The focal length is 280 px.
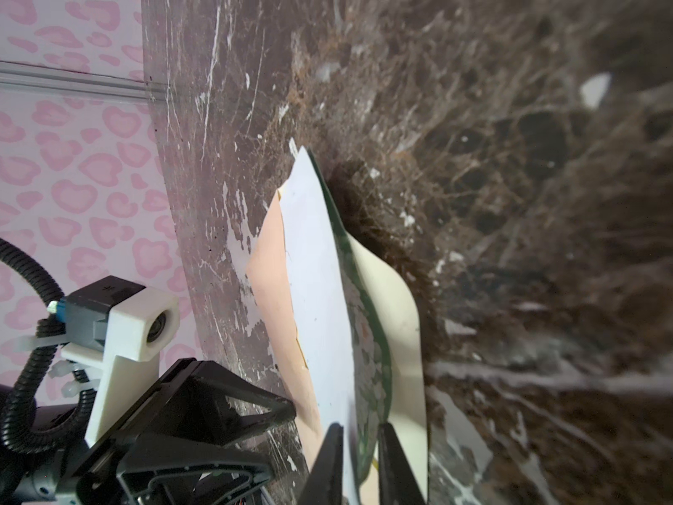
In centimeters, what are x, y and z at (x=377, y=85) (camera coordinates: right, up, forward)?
(1.4, 5.1, 9.2)

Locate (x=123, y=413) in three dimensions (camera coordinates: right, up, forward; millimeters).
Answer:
(-130, -93, 186)

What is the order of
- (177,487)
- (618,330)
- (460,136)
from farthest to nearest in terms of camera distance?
1. (177,487)
2. (460,136)
3. (618,330)

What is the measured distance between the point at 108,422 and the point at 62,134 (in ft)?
2.474

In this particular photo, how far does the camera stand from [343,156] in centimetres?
11.3

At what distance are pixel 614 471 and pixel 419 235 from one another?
0.218 ft

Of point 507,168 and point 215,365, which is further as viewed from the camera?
point 215,365

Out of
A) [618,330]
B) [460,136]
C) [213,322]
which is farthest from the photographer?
[213,322]

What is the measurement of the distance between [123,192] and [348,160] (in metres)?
0.790

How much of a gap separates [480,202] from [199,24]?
0.923 ft

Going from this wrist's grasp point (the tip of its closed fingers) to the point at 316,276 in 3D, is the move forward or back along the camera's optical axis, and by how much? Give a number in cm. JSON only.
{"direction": "forward", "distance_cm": 3.3}

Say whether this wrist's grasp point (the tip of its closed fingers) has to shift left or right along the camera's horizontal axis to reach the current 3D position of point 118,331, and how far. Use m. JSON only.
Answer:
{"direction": "left", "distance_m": 0.124}

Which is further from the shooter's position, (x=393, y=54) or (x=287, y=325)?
(x=287, y=325)

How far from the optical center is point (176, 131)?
42.9 centimetres

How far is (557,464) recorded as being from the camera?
0.064m

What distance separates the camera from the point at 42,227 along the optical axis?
63.9 cm

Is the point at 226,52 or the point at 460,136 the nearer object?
the point at 460,136

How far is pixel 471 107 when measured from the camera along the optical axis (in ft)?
0.221

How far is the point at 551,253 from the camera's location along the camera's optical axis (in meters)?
0.058

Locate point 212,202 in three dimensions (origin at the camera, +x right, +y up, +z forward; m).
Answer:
(-0.133, 0.050, 0.319)

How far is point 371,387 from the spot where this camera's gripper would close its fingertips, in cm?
1.0

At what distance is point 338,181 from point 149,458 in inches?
6.72

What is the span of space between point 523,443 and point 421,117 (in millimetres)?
87

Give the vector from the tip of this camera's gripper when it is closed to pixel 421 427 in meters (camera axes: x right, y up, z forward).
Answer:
(0.024, -0.008, 0.006)

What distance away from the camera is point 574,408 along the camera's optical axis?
0.193 feet

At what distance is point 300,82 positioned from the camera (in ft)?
0.427

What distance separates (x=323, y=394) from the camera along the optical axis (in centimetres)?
12.8
